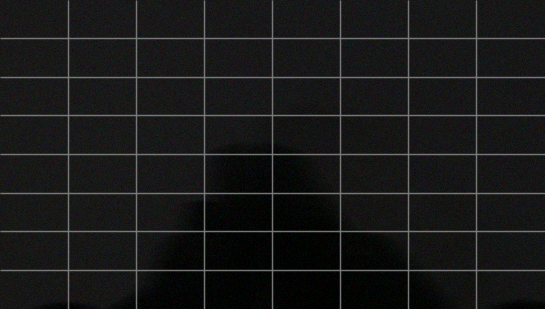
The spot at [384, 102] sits 0.196 m from the camera.
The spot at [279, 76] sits 0.199 m from the camera.
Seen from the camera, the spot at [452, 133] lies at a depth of 0.192 m.
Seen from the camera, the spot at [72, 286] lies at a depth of 0.179 m.
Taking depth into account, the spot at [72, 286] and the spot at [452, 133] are 0.179 m apart.
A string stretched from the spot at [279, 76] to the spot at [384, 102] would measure 0.048 m.
